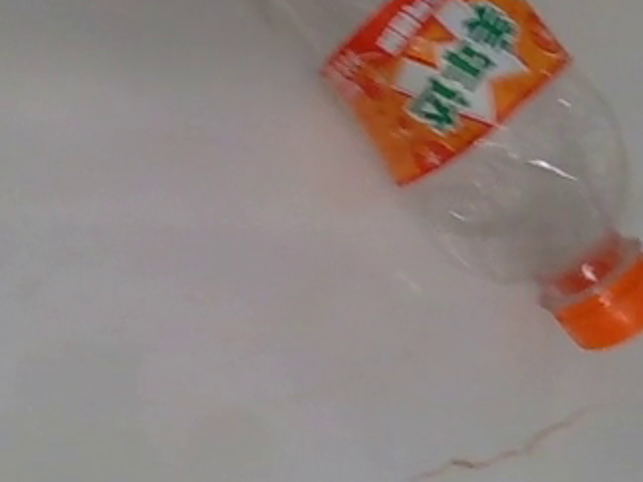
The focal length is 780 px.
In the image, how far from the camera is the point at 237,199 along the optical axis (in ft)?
0.75

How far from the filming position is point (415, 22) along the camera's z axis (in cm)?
19.2

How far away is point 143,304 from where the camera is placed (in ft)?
0.71

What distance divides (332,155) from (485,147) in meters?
0.06

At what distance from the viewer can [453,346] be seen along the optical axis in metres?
0.24

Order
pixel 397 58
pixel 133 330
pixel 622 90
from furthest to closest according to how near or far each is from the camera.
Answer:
pixel 622 90, pixel 133 330, pixel 397 58

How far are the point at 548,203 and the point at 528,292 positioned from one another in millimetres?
61

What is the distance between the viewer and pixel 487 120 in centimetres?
19.2

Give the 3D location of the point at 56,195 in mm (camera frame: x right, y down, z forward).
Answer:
(-74, -13, 213)

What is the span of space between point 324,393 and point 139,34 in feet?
0.39

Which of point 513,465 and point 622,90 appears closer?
point 513,465

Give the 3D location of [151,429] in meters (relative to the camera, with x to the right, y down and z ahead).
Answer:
(-0.046, 0.051, 0.210)

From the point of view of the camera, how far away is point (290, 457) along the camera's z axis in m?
0.22

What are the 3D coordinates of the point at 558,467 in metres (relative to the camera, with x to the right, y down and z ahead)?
(0.072, 0.069, 0.244)

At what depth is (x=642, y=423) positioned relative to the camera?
25.5 cm

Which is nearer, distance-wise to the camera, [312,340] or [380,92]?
[380,92]

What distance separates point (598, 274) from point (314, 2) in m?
0.11

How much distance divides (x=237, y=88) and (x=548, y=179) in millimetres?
95

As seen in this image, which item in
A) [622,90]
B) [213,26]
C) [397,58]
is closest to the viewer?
[397,58]

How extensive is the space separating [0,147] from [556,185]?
147 millimetres

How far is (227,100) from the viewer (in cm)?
23.1

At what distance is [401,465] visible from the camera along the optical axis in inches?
9.04

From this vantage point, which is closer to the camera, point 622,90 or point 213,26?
point 213,26
